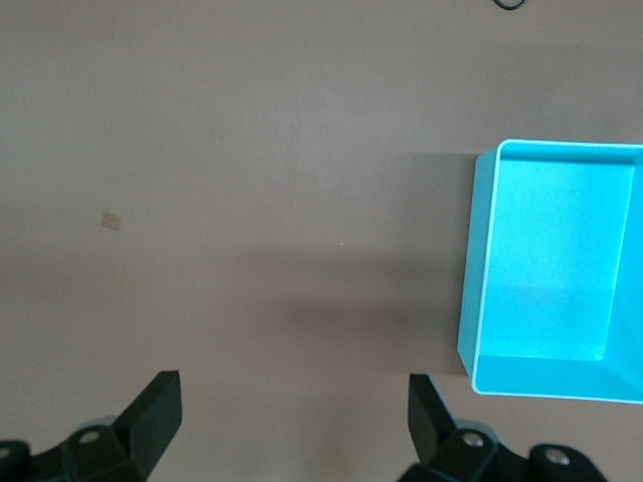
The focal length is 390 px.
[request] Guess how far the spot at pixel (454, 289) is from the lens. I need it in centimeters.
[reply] Around 57.8 cm.
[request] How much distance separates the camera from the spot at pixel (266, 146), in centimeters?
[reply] Around 55.8 cm.
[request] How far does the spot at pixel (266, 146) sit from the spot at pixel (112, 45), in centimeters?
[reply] Around 26.0 cm.
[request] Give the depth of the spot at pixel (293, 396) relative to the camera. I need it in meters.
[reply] Around 0.616 m.
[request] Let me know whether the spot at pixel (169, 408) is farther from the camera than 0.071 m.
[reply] Yes.
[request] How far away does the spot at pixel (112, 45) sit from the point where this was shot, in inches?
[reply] Around 21.5 in.
